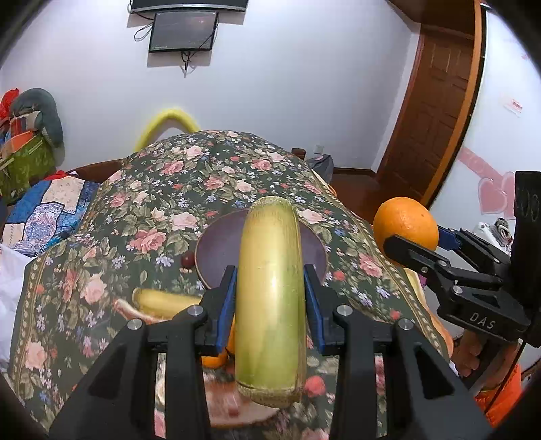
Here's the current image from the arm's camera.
### Of pixel column 412, row 77 and pixel column 233, row 46, which sits deeper in the scene? Return JSON.
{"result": "pixel column 412, row 77"}

### what is distance of pixel column 185, row 307 to the camera
Measure in cm. Roughly is fine. Return JSON.
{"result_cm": 20}

### Which is more close to camera, pixel column 387, row 183 or pixel column 252, row 301? Return JSON.
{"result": "pixel column 252, row 301"}

### What is the distance between the camera and pixel column 199, row 85, in cm? Roughly is fine. Return JSON.
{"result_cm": 110}

### Camera-to-pixel column 215, row 326 range, in cm? Roughly is fine. Return JSON.
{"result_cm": 7}

